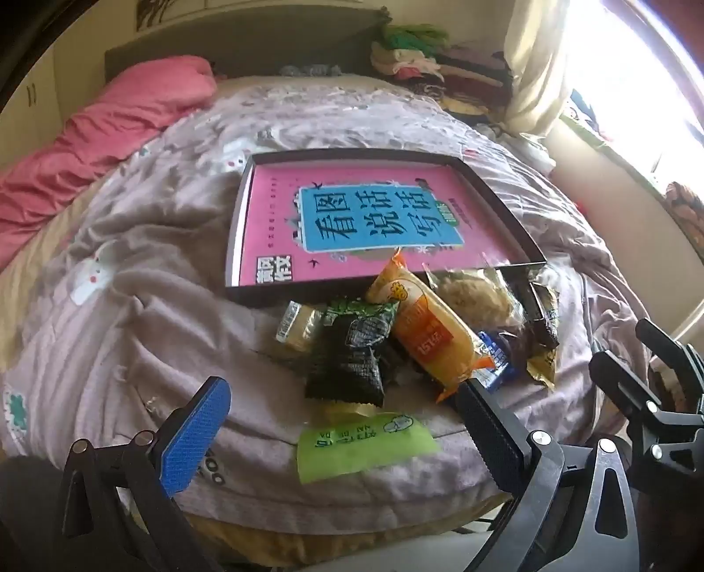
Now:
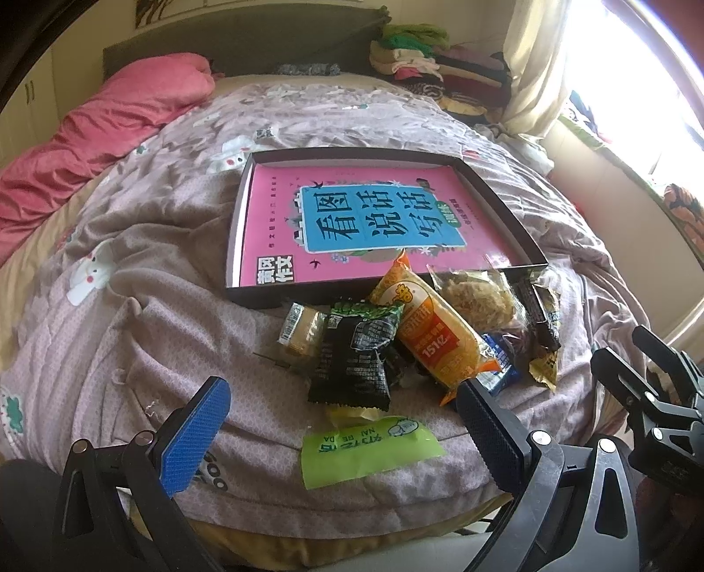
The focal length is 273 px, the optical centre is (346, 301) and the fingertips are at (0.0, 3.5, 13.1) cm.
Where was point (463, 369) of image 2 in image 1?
[458, 366]
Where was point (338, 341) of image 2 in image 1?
[334, 338]
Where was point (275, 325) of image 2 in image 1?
[273, 323]
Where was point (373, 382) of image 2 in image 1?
[367, 378]
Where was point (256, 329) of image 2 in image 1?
[255, 327]
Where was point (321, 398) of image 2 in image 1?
[317, 394]
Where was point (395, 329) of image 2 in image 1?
[389, 326]
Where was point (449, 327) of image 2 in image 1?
[443, 324]
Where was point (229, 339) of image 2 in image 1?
[228, 337]
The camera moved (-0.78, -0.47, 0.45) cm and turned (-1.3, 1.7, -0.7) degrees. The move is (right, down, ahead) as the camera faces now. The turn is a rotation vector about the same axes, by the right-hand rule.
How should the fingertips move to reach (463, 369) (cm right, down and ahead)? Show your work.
Match in image 1: (458, 366)
Lens distortion: too large to triangulate
Estimated depth ≈ 14.5 cm
Right of the camera ≈ 6.8 cm
Down from the camera ≈ 4.0 cm
Offset = (right, down, depth) − fingertips = (6.8, 4.0, 14.5) − (0.0, 3.5, 13.1) = (6.8, 0.5, 1.4) cm
Is that point where the fingertips would close? no
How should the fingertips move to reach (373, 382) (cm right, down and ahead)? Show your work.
Match in image 1: (367, 378)
Lens distortion: small
Without the rotation = (367, 378) rotated by (1.3, -1.7, 0.7) degrees = (358, 371)
Shift in x = 358 − 373 = -15 px
Pixels from centre = 358 − 346 = 12 px
Depth = (focal length × move right − pixels from centre × move ahead) ÷ shift = (273 × (-0.78) − 12 × 0.45) ÷ (-15) = (-212.94 − 5.4) ÷ (-15) = -218.34 ÷ (-15) = 14.6 cm
Right of the camera ≈ 1.5 cm
Down from the camera ≈ 4.5 cm
Offset = (right, down, depth) − fingertips = (1.5, 4.5, 14.6) − (0.0, 3.5, 13.1) = (1.5, 1.0, 1.5) cm
Is that point where the fingertips would close? maybe
